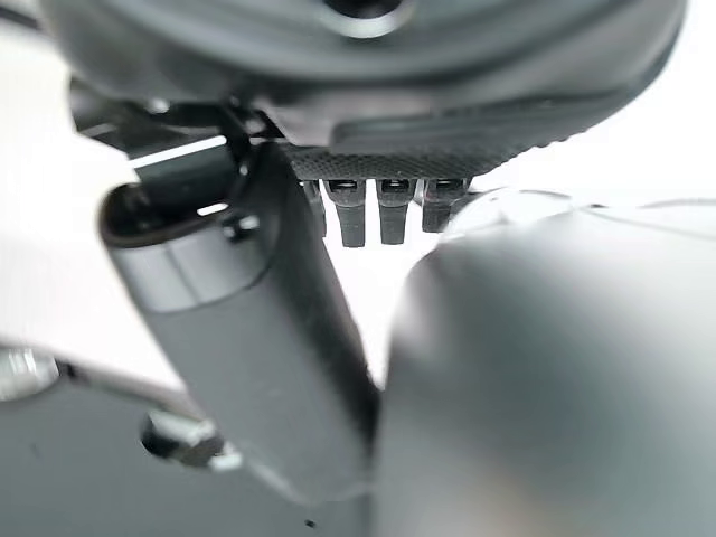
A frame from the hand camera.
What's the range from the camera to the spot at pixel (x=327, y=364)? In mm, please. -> About 77 mm.
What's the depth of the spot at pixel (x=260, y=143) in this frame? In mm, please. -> 66 mm or so.
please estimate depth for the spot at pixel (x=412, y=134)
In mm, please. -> About 62 mm.
